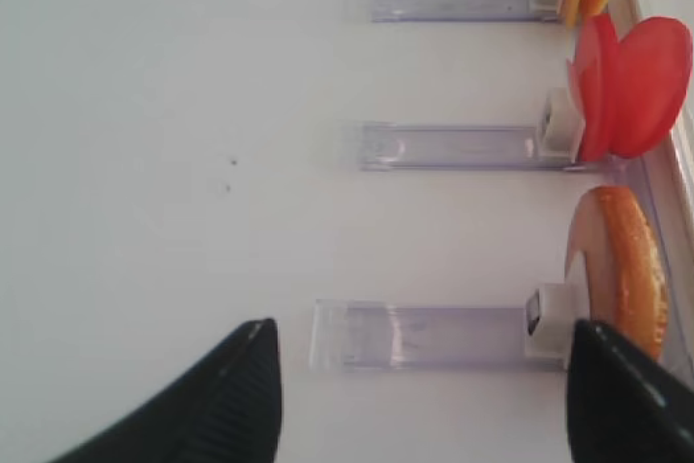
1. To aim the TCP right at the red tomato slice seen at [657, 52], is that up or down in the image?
Up
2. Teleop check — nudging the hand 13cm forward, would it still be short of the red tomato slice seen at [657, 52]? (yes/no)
Yes
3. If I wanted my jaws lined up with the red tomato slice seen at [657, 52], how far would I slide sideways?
12.8cm right
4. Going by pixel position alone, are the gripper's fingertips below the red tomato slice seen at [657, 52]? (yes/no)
Yes
